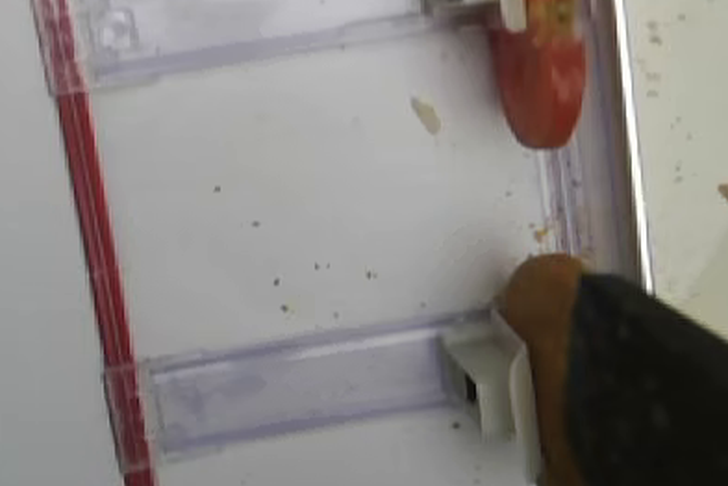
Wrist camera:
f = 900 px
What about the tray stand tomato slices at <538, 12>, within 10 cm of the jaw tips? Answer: No
